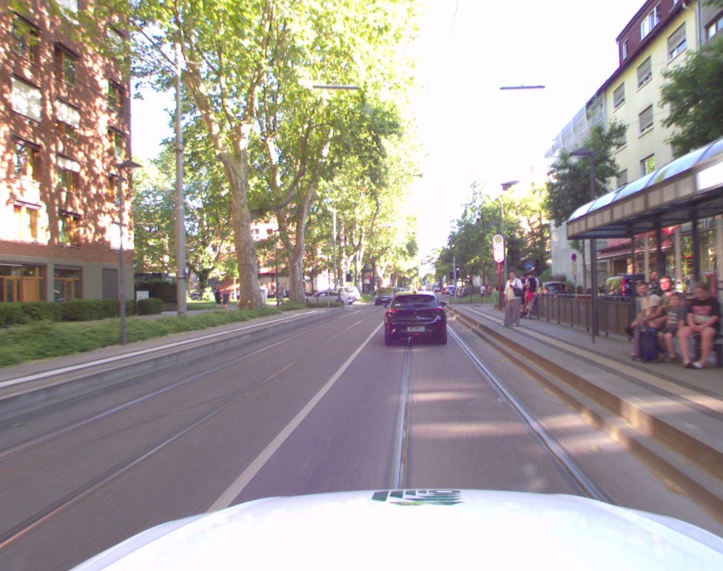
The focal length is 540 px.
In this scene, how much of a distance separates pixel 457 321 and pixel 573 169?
13009 millimetres

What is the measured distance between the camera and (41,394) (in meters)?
7.58

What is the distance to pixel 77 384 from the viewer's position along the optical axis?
8330 millimetres

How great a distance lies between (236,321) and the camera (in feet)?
73.9

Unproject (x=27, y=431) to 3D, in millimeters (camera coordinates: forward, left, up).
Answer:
(6539, 3744, -1640)

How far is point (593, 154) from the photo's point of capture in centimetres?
1278

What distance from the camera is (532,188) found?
244 feet

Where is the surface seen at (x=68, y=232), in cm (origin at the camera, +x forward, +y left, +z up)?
(3191, 1614, 292)

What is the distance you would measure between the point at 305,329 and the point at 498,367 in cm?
1244

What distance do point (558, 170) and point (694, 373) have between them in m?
25.1

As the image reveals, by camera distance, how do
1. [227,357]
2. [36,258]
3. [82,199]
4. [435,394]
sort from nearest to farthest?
[435,394], [227,357], [36,258], [82,199]

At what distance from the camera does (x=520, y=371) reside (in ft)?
30.3

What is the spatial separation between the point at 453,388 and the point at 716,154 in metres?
4.64

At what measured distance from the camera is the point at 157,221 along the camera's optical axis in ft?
256

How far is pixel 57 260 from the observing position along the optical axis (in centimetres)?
3074

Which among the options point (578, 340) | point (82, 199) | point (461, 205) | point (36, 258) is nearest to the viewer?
point (578, 340)

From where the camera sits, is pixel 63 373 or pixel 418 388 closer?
pixel 418 388

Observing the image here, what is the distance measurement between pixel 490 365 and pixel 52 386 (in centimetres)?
712

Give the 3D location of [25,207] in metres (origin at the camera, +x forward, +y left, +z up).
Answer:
(28.49, 16.42, 3.82)

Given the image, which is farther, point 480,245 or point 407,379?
point 480,245

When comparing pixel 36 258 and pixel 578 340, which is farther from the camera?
pixel 36 258

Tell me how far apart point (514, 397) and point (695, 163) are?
11.8ft

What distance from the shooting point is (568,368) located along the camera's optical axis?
295 inches
